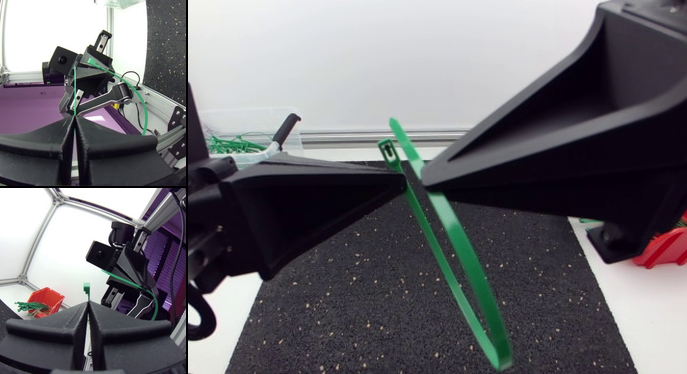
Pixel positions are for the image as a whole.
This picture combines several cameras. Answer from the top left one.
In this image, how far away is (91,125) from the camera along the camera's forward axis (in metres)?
0.076

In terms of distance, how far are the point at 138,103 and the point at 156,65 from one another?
218mm

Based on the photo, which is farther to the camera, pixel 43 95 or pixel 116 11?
pixel 43 95

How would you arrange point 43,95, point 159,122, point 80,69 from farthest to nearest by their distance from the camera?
point 43,95 → point 159,122 → point 80,69

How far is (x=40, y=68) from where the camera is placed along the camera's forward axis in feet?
2.311

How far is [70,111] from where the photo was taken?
0.680ft

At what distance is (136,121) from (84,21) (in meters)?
0.698

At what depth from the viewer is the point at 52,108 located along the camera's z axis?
8.015ft

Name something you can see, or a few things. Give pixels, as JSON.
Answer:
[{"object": "thin strap", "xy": [75, 88]}]

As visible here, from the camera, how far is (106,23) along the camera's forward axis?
742mm

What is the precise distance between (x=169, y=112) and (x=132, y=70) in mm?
326

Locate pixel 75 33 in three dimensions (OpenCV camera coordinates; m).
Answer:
(-0.105, -0.395, 0.702)

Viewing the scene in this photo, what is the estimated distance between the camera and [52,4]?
57.4 centimetres

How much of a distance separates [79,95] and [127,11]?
63.5cm

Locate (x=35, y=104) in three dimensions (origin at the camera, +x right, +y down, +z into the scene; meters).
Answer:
(-1.314, 0.284, 2.493)

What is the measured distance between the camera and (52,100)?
9.109 ft

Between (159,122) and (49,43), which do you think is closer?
(159,122)

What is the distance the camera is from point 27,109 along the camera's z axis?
2.257 m
